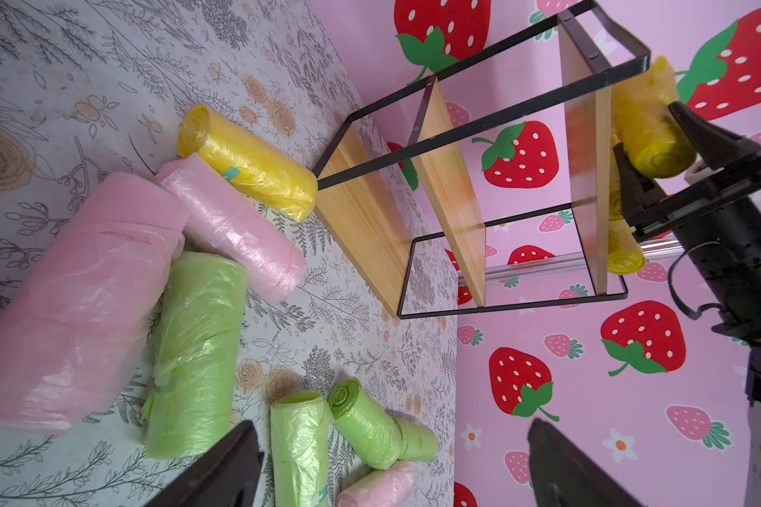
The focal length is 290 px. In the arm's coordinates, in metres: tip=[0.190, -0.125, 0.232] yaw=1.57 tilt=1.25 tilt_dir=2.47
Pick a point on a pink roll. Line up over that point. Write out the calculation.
Pink roll: pixel (227, 228)
Where the gripper would land: (110, 409)
Gap right in the image ≈ 0.027 m
Gap up in the image ≈ 0.131 m
Image right, in the arm's axes = (cos(yaw), sin(yaw)) = (cos(1.57), sin(1.57)) = (0.001, 1.000)
Image up, in the arm's axes = (-sin(yaw), cos(yaw)) = (-1.000, 0.001)
Move = gap right × image right + gap up × image up = 0.027 × (0.001, 1.000) + 0.131 × (-1.000, 0.001) = (-0.131, 0.027) m
New position = tip + move = (0.190, -0.125) + (-0.131, 0.027) = (0.059, -0.098) m
Length of the move = √((-0.131)² + 0.027²) = 0.134 m
Lined up before the move (within 0.02 m)? 0.134 ≥ 0.02, so no
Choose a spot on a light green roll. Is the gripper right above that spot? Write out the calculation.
Light green roll: pixel (364, 424)
Where the gripper would land: (110, 409)
Gap right in the image ≈ 0.237 m
Gap up in the image ≈ -0.029 m
Image right, in the arm's axes = (cos(yaw), sin(yaw)) = (cos(1.57), sin(1.57)) = (0.001, 1.000)
Image up, in the arm's axes = (-sin(yaw), cos(yaw)) = (-1.000, 0.001)
Move = gap right × image right + gap up × image up = 0.237 × (0.001, 1.000) + (-0.029) × (-1.000, 0.001) = (0.029, 0.237) m
New position = tip + move = (0.190, -0.125) + (0.029, 0.237) = (0.219, 0.112) m
Length of the move = √(0.029² + 0.237²) = 0.239 m
Lined up (within 0.02 m)? 0.239 ≥ 0.02, so no
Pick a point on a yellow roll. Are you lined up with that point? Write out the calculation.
Yellow roll: pixel (270, 177)
Where the gripper would land: (110, 409)
Gap right in the image ≈ 0.055 m
Gap up in the image ≈ 0.197 m
Image right, in the arm's axes = (cos(yaw), sin(yaw)) = (cos(1.57), sin(1.57)) = (0.001, 1.000)
Image up, in the arm's axes = (-sin(yaw), cos(yaw)) = (-1.000, 0.001)
Move = gap right × image right + gap up × image up = 0.055 × (0.001, 1.000) + 0.197 × (-1.000, 0.001) = (-0.197, 0.055) m
New position = tip + move = (0.190, -0.125) + (-0.197, 0.055) = (-0.007, -0.070) m
Length of the move = √((-0.197)² + 0.055²) = 0.205 m
Lined up (within 0.02 m)? 0.205 ≥ 0.02, so no
